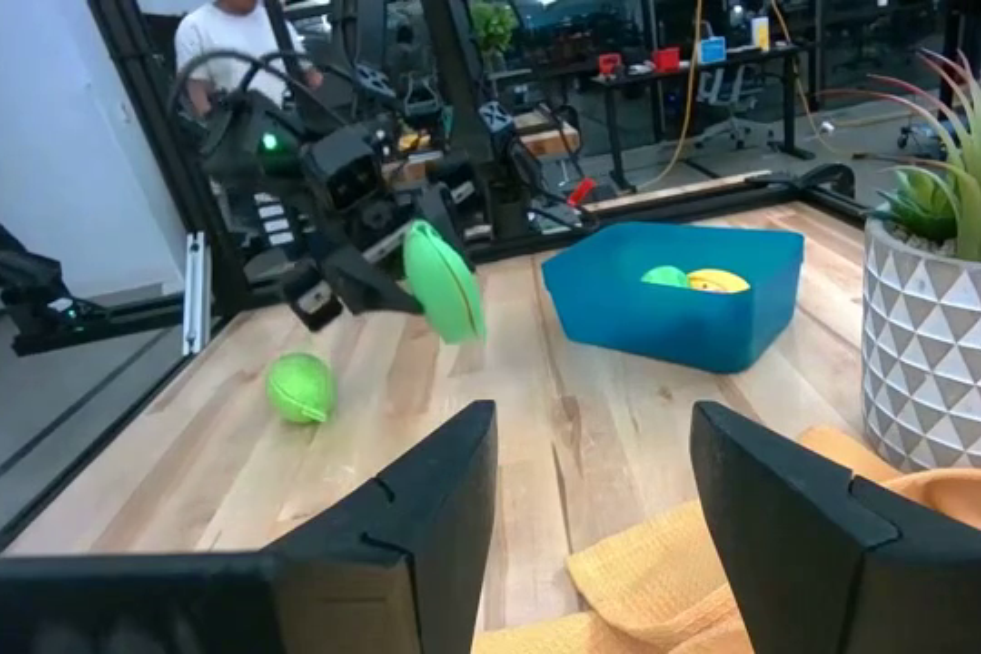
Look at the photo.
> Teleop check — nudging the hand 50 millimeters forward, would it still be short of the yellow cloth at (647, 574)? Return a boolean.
True
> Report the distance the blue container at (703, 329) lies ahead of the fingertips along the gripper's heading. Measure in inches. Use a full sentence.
Projected onto the approach axis, the distance from the fingertips to the blue container at (703, 329) comes to 11.4 inches.
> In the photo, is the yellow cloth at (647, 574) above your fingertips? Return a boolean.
False.
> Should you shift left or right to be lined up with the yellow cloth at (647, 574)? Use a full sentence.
Relative to the end effector, the yellow cloth at (647, 574) falls on the right.
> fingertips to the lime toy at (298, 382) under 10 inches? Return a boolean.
False
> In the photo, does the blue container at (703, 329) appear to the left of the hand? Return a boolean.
False
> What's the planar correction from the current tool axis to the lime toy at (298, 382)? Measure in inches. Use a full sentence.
In gripper coordinates, pointing the fingers straight at the lime toy at (298, 382) calls for a shift of 8.2 inches left and 5.7 inches down.
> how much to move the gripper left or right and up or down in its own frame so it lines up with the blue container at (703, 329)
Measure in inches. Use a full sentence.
To center the blue container at (703, 329) on the tool axis, the gripper moves 3.7 inches right and 3.6 inches down.
